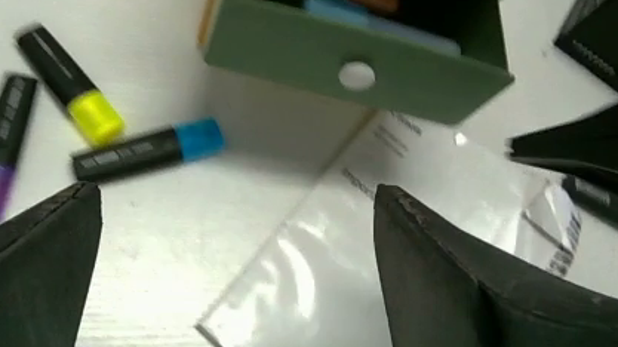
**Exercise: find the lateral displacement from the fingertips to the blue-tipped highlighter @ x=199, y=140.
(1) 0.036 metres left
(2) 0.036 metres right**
(1)

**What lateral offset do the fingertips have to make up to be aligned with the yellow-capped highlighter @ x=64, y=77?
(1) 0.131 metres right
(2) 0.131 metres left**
(2)

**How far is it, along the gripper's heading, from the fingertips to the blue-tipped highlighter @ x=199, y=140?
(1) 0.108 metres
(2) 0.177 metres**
(2)

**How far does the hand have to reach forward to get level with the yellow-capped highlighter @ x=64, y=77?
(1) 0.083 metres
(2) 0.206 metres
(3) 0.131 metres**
(2)

